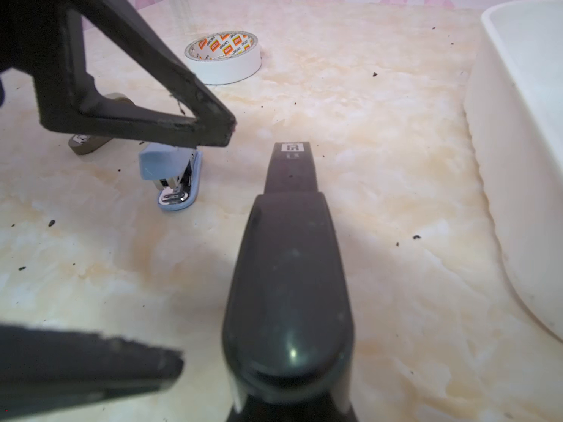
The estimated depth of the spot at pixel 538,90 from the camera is 216 mm.
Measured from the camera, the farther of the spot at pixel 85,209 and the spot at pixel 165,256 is the spot at pixel 85,209.
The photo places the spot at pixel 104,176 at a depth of 217 mm.
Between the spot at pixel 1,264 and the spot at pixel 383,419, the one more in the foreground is the spot at pixel 383,419.
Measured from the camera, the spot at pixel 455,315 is 122 mm away.
